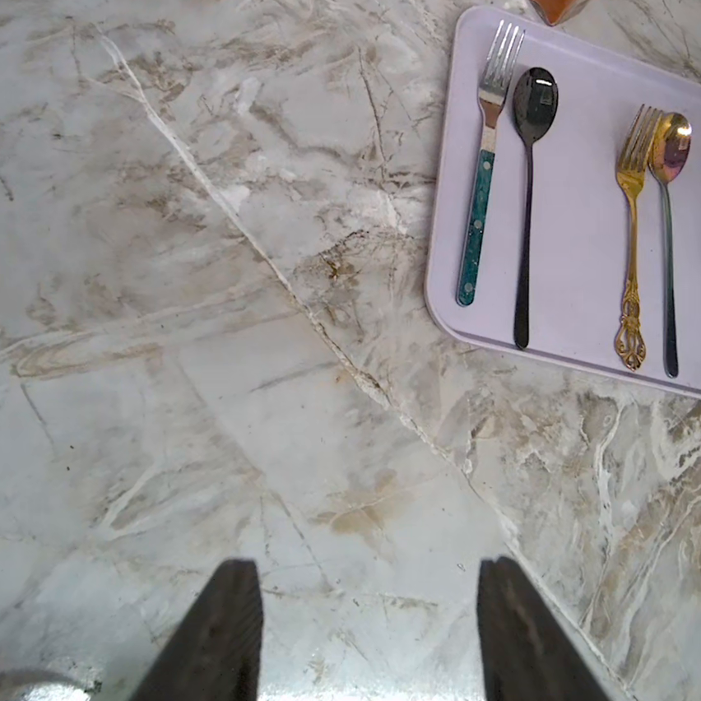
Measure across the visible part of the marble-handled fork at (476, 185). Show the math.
True size ≈ 22.2 cm
Endpoints: (455, 299), (507, 21)
Apparent size = √((507 - 455)² + (299 - 21)²) = 283 px
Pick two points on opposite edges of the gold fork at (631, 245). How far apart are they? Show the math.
True size ≈ 20.4 cm
Endpoints: (624, 364), (640, 107)
Apparent size = √((640 - 624)² + (364 - 107)²) = 257 px
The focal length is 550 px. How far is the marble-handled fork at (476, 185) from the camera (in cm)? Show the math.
Distance from the camera = focal length · true size / apparent size = 550 · 22.2 / 283 = 43.1 cm
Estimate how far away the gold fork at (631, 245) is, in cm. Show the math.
Distance from the camera = focal length · true size / apparent size = 550 · 20.4 / 257 = 43.7 cm
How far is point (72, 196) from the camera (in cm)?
33.5
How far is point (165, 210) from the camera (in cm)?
34.9
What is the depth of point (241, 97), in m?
0.38
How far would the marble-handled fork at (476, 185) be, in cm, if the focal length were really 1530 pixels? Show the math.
Distance from the camera = focal length · true size / apparent size = 1530 · 22.2 / 283 = 120.0 cm
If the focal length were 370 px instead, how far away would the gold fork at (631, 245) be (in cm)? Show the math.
Distance from the camera = focal length · true size / apparent size = 370 · 20.4 / 257 = 29.4 cm
